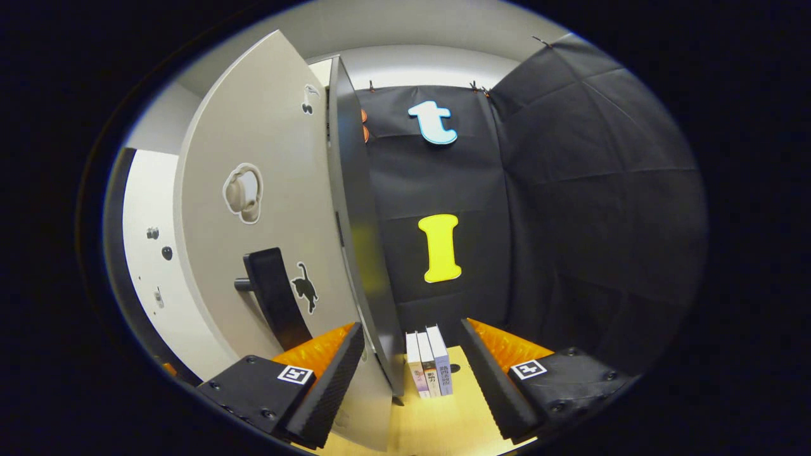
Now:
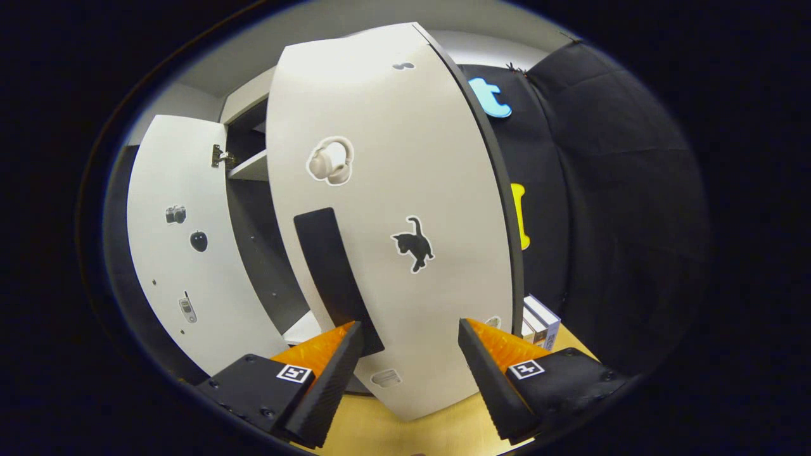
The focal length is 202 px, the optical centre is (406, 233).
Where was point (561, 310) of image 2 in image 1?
hidden
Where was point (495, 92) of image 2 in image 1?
[444, 116]
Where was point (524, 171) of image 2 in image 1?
[461, 201]
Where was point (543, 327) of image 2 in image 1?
[431, 358]
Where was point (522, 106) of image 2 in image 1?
[472, 130]
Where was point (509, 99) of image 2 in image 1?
[459, 123]
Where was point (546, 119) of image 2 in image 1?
[499, 144]
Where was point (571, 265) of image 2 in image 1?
[514, 296]
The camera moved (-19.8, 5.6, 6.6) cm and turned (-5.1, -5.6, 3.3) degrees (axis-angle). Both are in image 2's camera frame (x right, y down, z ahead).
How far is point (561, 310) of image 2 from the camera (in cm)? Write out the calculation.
In image 1: hidden, so can't triangulate
Depth ≈ 78.7 cm
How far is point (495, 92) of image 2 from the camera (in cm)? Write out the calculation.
In image 1: (444, 116)
Lens distortion: too large to triangulate
Depth ≈ 66.3 cm
